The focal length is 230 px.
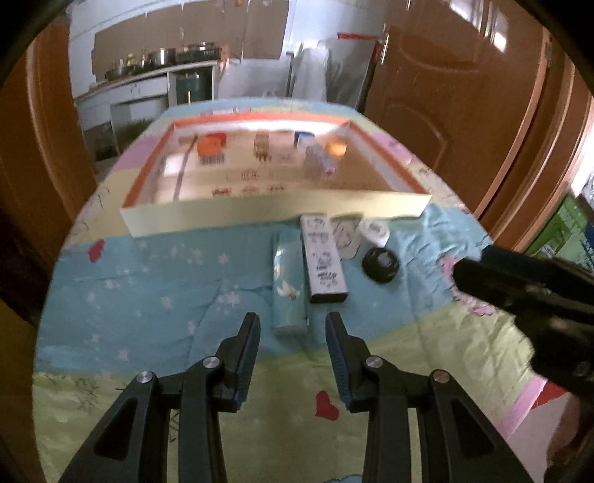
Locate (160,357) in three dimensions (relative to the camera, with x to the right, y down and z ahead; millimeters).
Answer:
(-82, 60, 112)

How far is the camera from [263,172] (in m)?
0.237

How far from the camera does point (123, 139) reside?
50.08 inches

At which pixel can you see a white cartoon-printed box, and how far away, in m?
(323, 260), 0.163 m

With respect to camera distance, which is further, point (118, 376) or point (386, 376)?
point (118, 376)

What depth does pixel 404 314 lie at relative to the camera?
0.152 m

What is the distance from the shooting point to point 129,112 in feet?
3.927

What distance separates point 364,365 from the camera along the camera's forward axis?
0.075 meters

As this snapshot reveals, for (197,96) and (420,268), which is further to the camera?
(197,96)

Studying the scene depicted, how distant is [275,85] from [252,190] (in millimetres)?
2008

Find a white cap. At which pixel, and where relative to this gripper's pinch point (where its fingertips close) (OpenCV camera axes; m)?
[373, 232], offset (0.068, -0.058, 0.055)

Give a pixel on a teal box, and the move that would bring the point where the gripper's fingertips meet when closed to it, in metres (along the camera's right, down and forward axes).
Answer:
[288,282], offset (-0.004, -0.019, 0.022)

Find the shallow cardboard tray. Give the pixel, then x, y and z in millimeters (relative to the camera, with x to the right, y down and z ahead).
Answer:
(275, 214), at (-16, -37, 186)

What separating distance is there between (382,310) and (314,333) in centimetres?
5.4

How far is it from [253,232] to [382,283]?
11.1 centimetres

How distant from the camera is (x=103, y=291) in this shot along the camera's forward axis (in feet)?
0.419

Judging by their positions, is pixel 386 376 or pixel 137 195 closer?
pixel 386 376

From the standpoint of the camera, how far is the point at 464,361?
0.425 ft

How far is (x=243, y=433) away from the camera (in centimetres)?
9.4

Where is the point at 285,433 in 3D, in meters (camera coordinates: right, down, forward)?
(-0.005, 0.095, 0.098)

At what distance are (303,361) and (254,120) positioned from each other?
340 millimetres

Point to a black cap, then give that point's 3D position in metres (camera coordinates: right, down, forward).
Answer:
[381,260], at (0.067, 0.001, 0.167)
